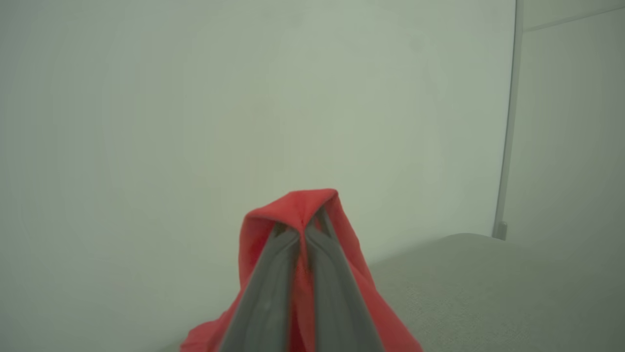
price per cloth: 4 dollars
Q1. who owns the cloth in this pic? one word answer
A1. unknown

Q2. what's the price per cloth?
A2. 4 dollars

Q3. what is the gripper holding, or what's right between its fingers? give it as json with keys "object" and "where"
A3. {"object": "red cloth", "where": "between the gripper fingers"}

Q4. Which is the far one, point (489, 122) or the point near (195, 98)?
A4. Point (489, 122), I'd say.

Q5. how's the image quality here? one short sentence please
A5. it's a bit hazy and soft, with a dull greenish tint.

